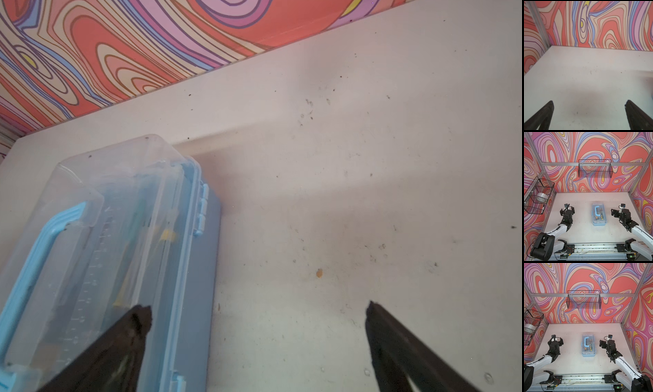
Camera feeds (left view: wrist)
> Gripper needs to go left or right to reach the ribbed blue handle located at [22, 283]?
Left.
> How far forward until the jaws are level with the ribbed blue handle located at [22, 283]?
2.8 in.
